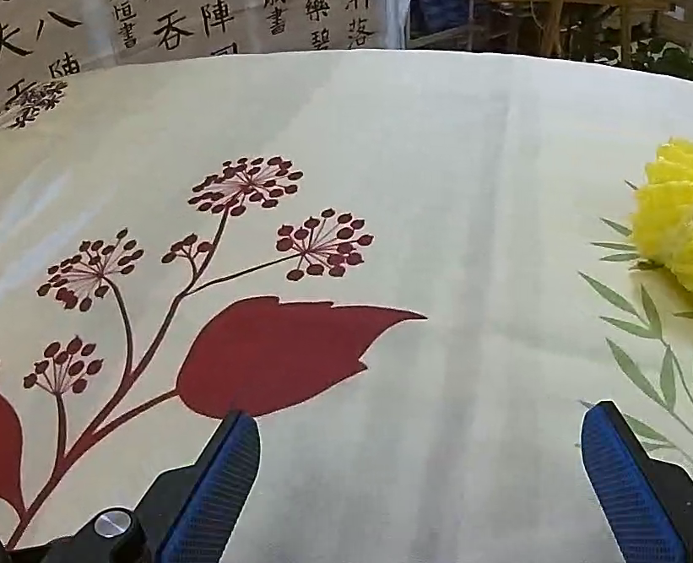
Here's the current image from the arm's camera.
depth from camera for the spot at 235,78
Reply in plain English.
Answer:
The range from the camera to the spot at 235,78 is 14.6 in.
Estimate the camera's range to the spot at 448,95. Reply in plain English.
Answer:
The distance between the lens and the spot at 448,95 is 12.3 in.
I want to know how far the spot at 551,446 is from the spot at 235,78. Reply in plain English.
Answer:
The actual distance between the spot at 551,446 and the spot at 235,78 is close to 13.5 in.
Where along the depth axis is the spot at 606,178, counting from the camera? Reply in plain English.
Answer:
The estimated depth of the spot at 606,178 from the camera is 9.2 in.
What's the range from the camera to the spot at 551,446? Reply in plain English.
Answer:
From where the picture was taken, the spot at 551,446 is about 5.5 in away.
